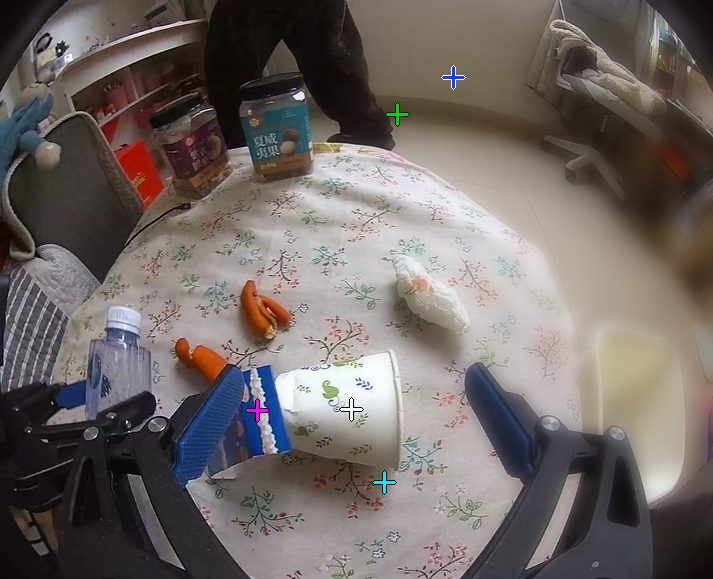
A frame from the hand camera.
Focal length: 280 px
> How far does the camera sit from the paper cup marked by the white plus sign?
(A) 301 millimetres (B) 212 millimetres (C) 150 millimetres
C
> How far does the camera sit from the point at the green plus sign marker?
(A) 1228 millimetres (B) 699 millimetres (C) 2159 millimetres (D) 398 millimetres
A
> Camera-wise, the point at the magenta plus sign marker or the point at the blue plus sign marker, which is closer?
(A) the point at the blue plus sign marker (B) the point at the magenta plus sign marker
B
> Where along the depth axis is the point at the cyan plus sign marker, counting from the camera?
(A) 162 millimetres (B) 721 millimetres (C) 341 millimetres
A
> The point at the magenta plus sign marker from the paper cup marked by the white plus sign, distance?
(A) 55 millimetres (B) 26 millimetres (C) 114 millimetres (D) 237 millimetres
A
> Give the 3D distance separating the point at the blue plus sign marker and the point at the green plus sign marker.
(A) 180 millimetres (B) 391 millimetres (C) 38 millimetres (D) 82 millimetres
B
